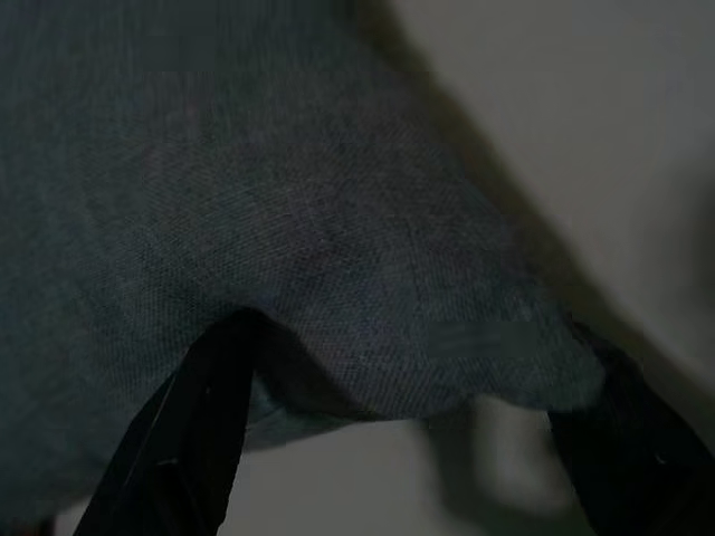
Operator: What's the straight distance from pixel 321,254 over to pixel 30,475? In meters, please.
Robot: 0.136
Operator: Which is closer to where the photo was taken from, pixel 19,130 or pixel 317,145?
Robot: pixel 317,145
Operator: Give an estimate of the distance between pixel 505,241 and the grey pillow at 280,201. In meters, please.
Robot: 0.044
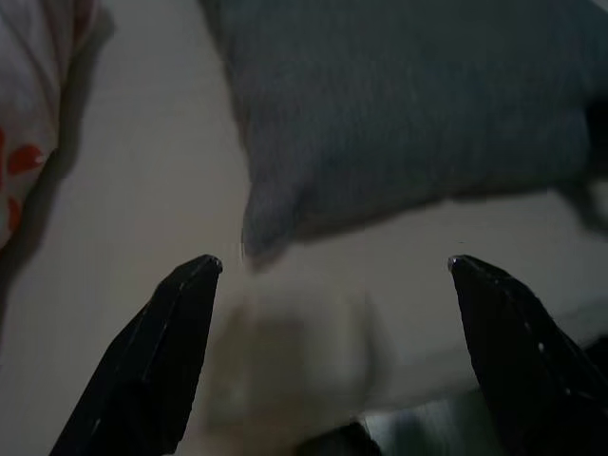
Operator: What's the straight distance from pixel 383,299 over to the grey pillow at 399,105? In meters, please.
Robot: 0.119
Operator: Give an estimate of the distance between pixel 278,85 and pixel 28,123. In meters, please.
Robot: 0.147
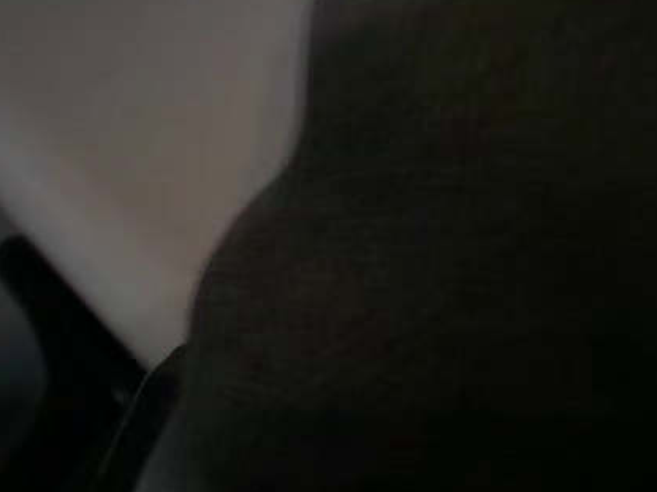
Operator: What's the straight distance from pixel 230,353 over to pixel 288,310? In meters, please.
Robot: 0.007
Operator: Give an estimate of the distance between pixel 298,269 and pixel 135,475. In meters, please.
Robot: 0.026
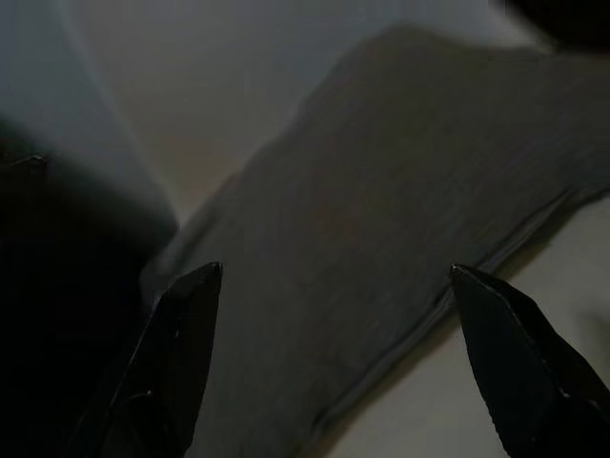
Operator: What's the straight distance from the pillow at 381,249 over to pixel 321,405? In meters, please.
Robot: 0.085
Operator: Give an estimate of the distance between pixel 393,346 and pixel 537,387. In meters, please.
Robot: 0.115
